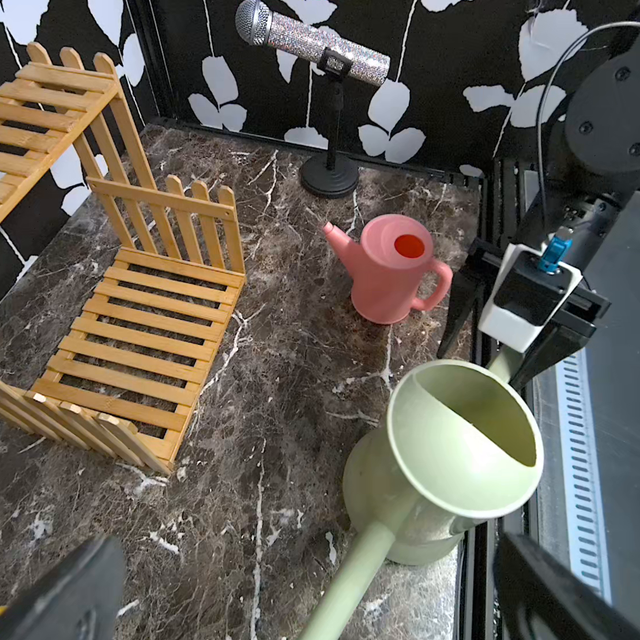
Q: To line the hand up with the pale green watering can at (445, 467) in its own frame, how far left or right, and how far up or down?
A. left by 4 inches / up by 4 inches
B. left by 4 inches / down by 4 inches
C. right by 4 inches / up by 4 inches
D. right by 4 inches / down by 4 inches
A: D
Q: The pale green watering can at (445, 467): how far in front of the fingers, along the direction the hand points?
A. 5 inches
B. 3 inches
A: A
